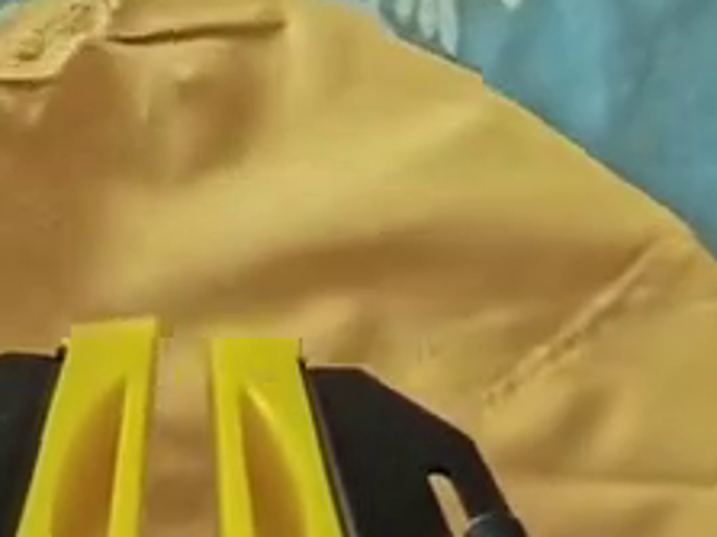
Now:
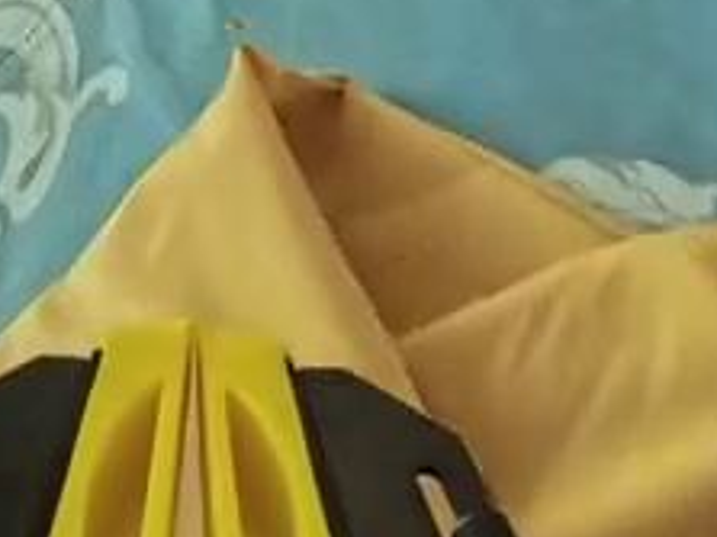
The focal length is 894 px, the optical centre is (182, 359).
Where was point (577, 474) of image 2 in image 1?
out of view
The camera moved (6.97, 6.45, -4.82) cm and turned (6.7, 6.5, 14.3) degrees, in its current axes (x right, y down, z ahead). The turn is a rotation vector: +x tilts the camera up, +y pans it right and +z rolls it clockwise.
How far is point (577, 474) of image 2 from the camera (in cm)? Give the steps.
In image 1: out of view, so can't triangulate
Estimated depth: about 19.3 cm
